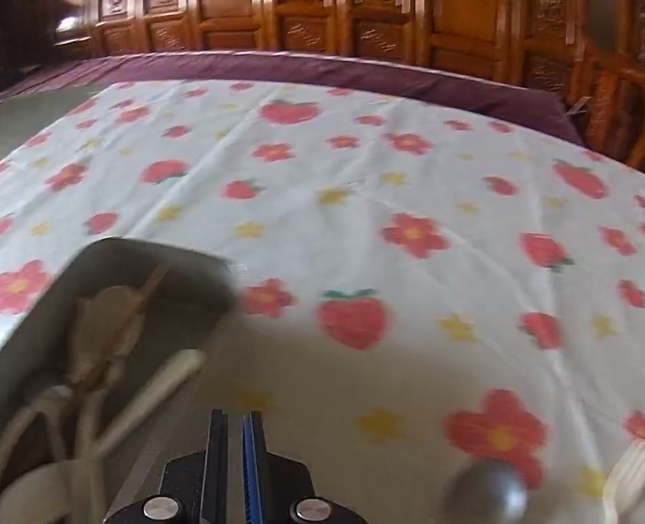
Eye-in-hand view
Distance from camera: which is greater, point (33, 17) or point (402, 60)? Point (33, 17).
From where the camera sits, does point (499, 457) lie nearer than point (344, 151)? Return a boolean. True
Point (402, 60) is how far from point (33, 17)? [mm] 1522 mm.
